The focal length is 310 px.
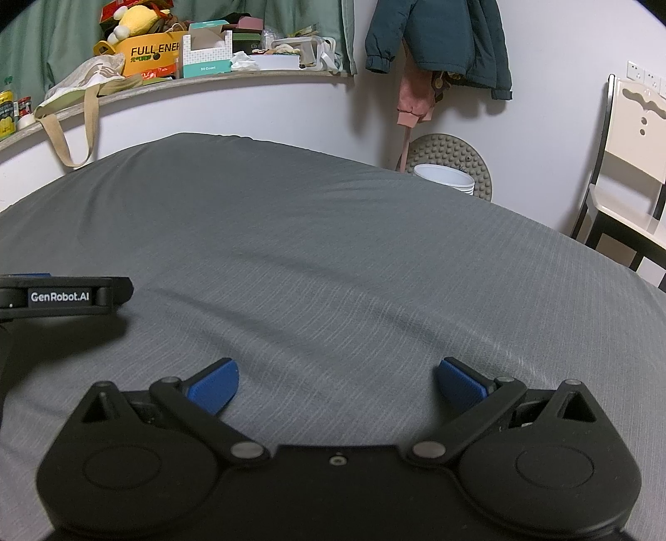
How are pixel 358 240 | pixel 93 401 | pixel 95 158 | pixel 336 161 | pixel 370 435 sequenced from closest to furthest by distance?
pixel 93 401, pixel 370 435, pixel 358 240, pixel 336 161, pixel 95 158

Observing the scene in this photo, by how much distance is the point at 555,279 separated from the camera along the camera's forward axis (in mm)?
229

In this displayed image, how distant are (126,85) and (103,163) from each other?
23.3cm

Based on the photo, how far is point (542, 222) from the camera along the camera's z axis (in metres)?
1.283

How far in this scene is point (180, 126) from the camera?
0.702 meters

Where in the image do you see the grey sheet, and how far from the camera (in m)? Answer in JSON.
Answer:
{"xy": [333, 250], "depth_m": 0.244}

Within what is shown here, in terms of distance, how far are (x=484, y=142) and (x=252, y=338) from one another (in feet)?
4.914

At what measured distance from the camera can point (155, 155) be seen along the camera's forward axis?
0.491 metres

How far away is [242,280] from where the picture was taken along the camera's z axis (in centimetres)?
21.1

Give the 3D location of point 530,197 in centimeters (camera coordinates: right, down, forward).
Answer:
(91.2, -44.6, 126.5)

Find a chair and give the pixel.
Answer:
[624,167]

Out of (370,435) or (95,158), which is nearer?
(370,435)

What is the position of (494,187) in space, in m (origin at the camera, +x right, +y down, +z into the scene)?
(0.751, -0.503, 1.351)

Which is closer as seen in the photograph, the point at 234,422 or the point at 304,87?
the point at 234,422

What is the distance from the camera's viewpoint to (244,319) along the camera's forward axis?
0.182 m

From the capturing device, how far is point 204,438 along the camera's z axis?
0.060 m

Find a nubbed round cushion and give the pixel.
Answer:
[454, 162]

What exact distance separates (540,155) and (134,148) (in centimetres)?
153.3

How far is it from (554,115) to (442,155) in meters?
0.604

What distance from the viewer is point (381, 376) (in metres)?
0.155
